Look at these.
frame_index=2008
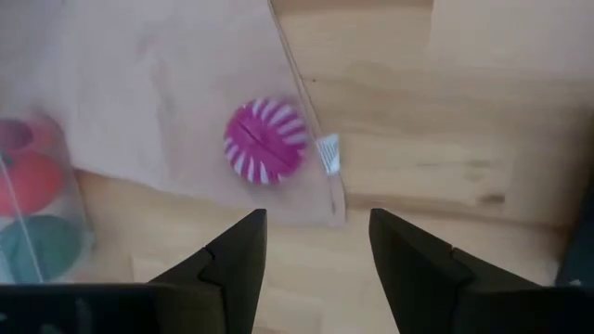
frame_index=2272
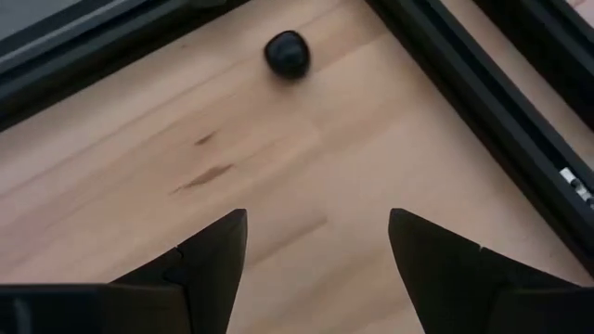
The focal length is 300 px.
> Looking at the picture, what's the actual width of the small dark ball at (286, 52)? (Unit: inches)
Just about 0.9 in.
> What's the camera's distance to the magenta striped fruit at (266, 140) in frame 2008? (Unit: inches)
It's about 7.4 in away.
